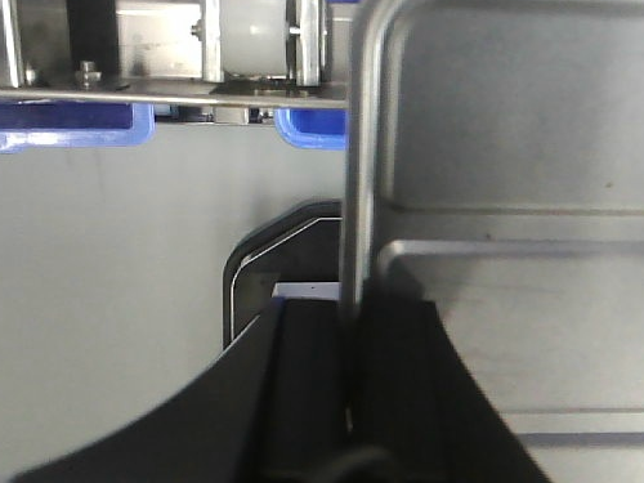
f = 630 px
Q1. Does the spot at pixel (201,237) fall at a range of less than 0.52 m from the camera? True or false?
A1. False.

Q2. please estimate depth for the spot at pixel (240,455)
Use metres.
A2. I'd estimate 0.068 m.

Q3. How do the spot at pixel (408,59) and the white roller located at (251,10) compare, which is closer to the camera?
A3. I'd say the spot at pixel (408,59).

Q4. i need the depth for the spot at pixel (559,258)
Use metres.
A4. 0.120 m or so.

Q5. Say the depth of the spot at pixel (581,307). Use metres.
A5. Roughly 0.123 m.

